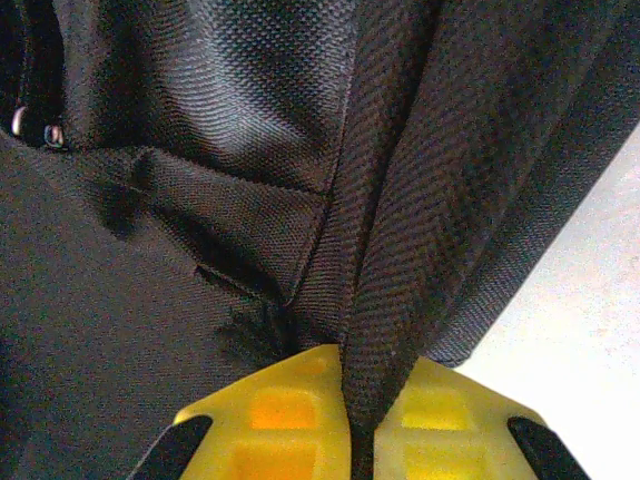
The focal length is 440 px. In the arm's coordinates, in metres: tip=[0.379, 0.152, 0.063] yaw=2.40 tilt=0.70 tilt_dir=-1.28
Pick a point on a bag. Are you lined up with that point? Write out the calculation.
Bag: at (293, 150)
Where the gripper would land if lowered vertically: (441, 315)
Error right in the image ≈ -0.031 m
Error up in the image ≈ 0.047 m
Image right, in the arm's axes = (cos(yaw), sin(yaw)) = (cos(2.40), sin(2.40)) = (-0.737, 0.675)
Image up, in the arm's axes = (-sin(yaw), cos(yaw)) = (-0.675, -0.737)
Move = error right × image right + error up × image up = -0.031 × (-0.737, 0.675) + 0.047 × (-0.675, -0.737) = (-0.009, -0.056) m
Goal = tip + move = (0.379, 0.152) + (-0.009, -0.056) = (0.370, 0.096) m
Distance to move = √((-0.009)² + (-0.056)²) = 0.057 m
Lined up (within 0.02 m)? 0.057 ≥ 0.02, so no
